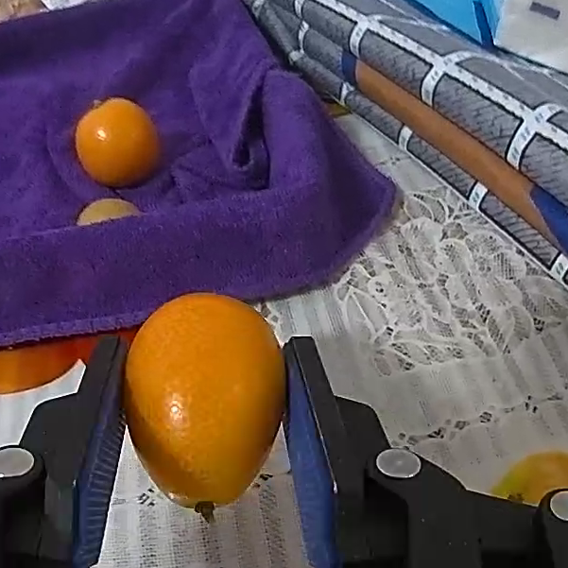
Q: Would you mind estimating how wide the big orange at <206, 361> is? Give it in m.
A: 0.031 m.
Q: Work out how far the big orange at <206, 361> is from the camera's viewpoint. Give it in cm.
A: 10.4 cm.
